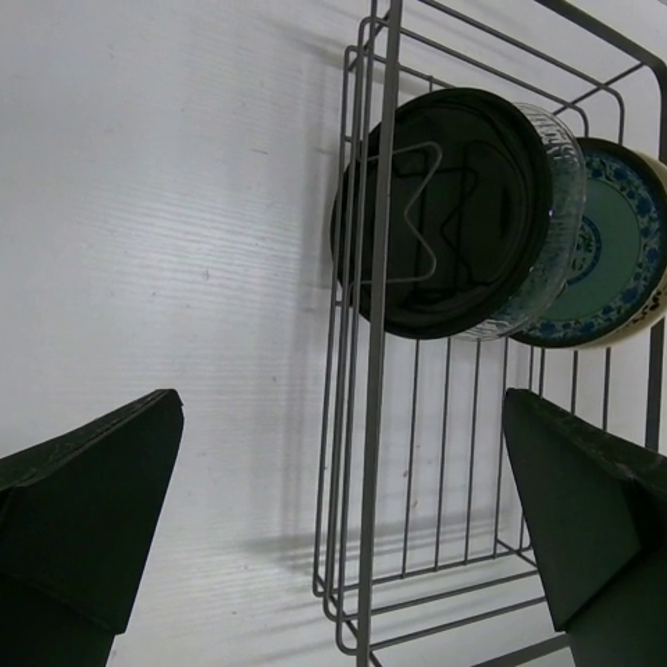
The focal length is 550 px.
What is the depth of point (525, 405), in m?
0.132
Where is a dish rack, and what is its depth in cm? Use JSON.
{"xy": [406, 569], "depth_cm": 41.8}
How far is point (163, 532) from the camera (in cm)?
32.4
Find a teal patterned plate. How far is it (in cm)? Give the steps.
Location: (626, 235)
Edge pixels: (575, 346), (638, 156)
Apparent span = sqrt((638 - 575)^2 + (346 - 156)^2) = 200 px
Physical span ≈ 13.3 cm
Distance = focal length * physical span / apparent span = 550 * 13.3 / 200 = 36.6 cm
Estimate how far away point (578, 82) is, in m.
0.515
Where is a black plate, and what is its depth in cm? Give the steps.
Location: (481, 214)
Edge pixels: (464, 329), (476, 90)
Apparent span = sqrt((476 - 464)^2 + (329 - 90)^2) = 239 px
Physical span ≈ 13.8 cm
Distance = focal length * physical span / apparent span = 550 * 13.8 / 239 = 31.8 cm
